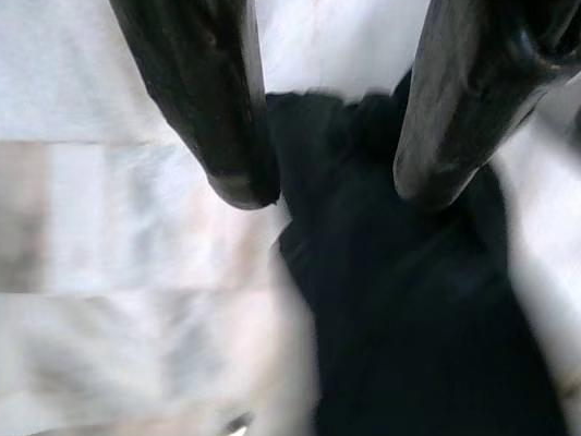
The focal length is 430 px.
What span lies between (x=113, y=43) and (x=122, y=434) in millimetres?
786

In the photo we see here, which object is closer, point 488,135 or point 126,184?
point 488,135

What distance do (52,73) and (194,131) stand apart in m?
0.83

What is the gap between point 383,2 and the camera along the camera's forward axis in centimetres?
67.5

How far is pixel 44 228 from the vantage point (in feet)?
2.76

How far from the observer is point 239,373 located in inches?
34.20

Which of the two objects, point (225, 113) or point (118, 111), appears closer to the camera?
point (225, 113)

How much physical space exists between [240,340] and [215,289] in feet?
0.38

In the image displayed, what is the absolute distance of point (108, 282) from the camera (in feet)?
2.78

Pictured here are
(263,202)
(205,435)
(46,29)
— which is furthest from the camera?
(205,435)

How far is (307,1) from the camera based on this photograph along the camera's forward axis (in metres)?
0.69

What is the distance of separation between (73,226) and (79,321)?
0.642ft

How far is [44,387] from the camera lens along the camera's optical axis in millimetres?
912

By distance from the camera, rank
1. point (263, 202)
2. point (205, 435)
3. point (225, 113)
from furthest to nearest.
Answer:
point (205, 435) → point (263, 202) → point (225, 113)

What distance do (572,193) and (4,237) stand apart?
1059mm

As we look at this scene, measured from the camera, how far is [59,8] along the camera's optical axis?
0.73 metres

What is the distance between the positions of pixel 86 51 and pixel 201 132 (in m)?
0.80

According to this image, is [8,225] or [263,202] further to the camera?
[8,225]

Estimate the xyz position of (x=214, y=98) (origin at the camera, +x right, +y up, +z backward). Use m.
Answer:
(-0.011, 0.017, -0.063)

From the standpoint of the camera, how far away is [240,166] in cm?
7.7

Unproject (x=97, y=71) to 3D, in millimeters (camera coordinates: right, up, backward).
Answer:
(-327, 248, -753)

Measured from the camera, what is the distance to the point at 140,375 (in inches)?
34.77

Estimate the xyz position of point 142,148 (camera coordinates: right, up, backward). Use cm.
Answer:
(-26.3, 12.2, -78.3)
